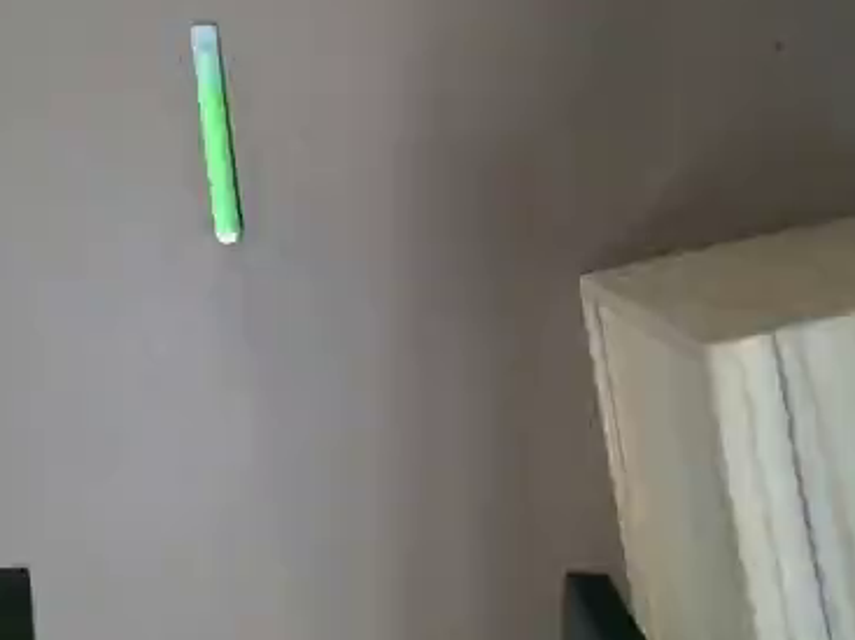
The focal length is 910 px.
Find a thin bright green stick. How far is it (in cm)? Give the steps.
Position in the image: (203, 33)
Edges: (202, 24), (229, 243)
Size in pixels = √((229 − 202)² + (243 − 24)²) = 221 px
Actual size ≈ 13.5 cm
Distance = focal length × actual size ÷ size in pixels = 910 × 13.5 ÷ 221 = 55.6 cm
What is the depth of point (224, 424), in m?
0.587
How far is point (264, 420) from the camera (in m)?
0.586
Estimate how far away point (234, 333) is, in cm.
57.8
